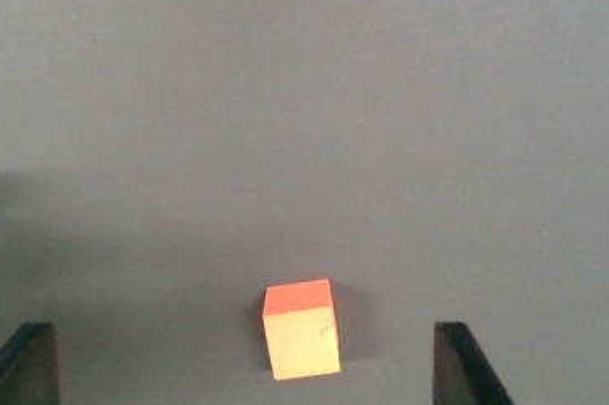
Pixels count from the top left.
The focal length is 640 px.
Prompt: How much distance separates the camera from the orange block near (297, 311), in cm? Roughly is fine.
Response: 56

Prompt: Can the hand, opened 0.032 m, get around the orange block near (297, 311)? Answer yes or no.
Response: No

